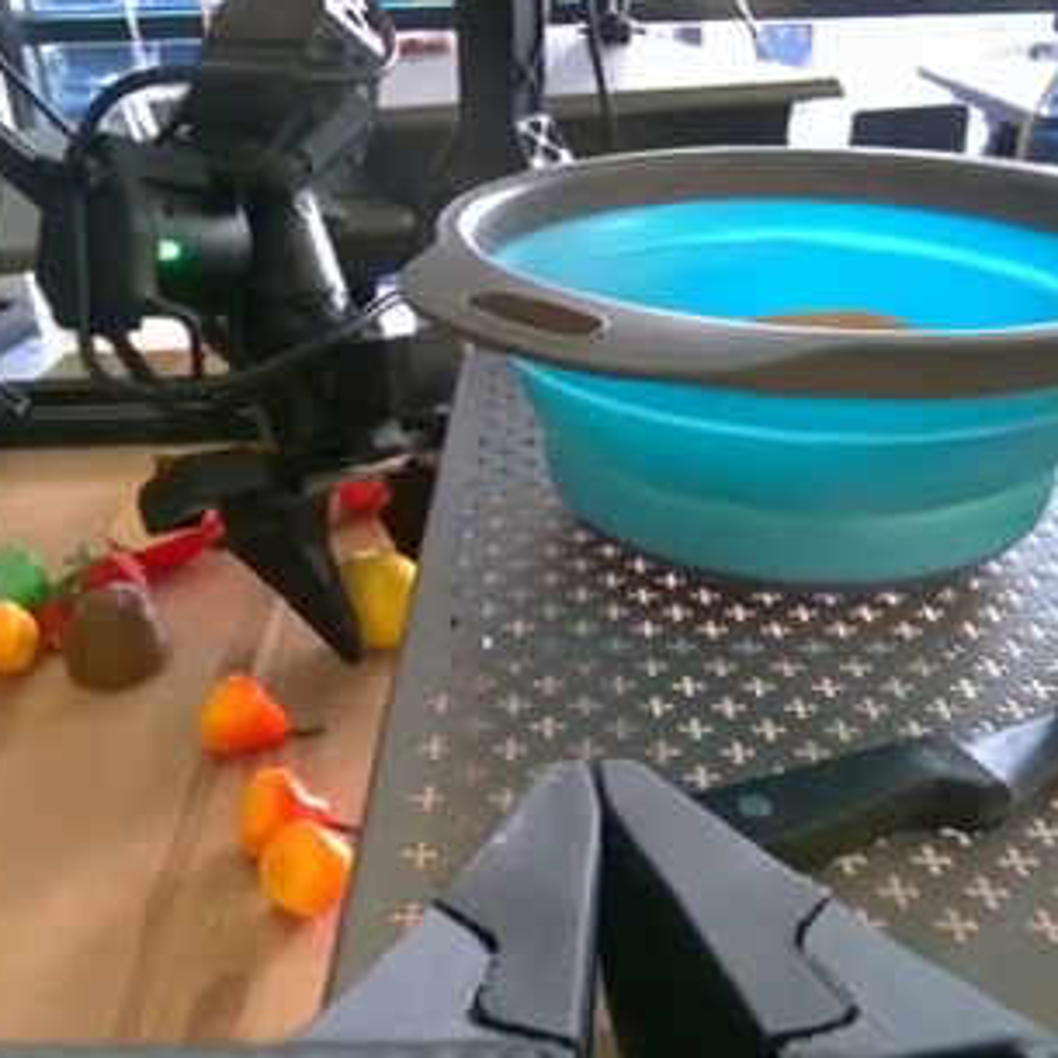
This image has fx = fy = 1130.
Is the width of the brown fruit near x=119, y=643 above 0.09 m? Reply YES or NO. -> NO
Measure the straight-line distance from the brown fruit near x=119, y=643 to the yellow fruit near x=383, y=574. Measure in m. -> About 0.120 m
